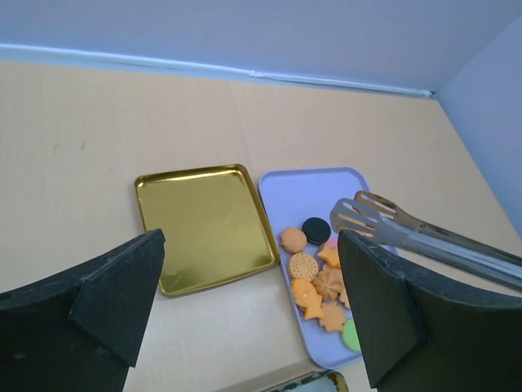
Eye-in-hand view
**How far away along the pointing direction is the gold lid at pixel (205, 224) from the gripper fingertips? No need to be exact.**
18 centimetres

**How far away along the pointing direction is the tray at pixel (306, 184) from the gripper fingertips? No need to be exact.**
29 centimetres

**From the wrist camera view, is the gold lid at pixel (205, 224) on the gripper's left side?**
yes

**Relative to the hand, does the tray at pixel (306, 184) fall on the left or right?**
right

